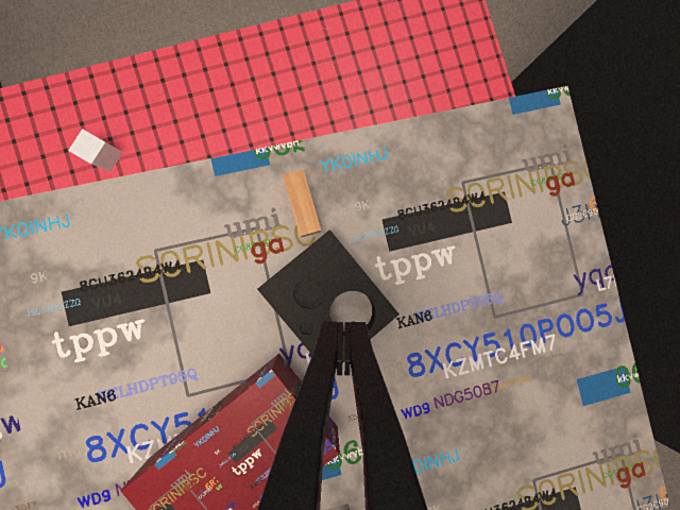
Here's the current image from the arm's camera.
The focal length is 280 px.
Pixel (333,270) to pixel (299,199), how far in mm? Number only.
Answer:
72
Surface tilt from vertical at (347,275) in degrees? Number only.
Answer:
90
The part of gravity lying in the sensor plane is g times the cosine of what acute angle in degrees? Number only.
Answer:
86
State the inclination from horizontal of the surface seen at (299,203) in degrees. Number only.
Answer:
0
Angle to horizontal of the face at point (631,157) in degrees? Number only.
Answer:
90
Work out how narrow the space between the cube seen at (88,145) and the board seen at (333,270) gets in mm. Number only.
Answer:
177
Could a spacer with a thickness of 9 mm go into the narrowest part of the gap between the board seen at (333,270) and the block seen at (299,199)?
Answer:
No.
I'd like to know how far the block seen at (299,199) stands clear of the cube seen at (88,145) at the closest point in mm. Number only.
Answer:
152
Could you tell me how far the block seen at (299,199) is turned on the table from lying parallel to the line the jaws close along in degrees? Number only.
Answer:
73
